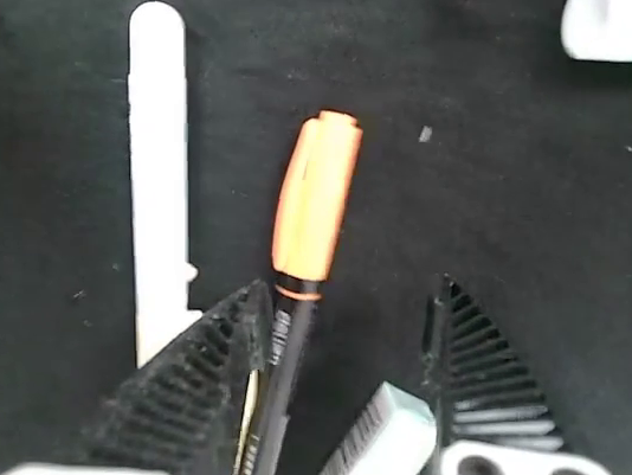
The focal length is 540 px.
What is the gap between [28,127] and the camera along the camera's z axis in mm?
131

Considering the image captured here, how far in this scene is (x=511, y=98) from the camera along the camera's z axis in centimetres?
14.0

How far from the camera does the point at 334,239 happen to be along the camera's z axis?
0.139 metres

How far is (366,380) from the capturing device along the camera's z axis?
0.523ft

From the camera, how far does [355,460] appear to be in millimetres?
154

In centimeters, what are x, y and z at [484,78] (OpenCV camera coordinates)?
(4.3, -4.1, 13.8)

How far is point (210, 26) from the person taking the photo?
0.129 m

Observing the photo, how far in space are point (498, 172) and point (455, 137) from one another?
0.016 meters

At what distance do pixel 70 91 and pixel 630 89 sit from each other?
0.471 feet

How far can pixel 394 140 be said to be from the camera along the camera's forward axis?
140 millimetres

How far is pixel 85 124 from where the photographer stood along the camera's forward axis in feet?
0.435

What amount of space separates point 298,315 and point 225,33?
72 mm

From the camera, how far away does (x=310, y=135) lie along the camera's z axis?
5.08 inches

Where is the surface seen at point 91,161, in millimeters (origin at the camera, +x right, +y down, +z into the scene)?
(-56, -19, 135)

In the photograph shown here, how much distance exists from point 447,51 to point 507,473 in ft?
0.327

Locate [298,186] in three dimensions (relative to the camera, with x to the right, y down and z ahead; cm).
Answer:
(-0.4, -1.3, 13.2)
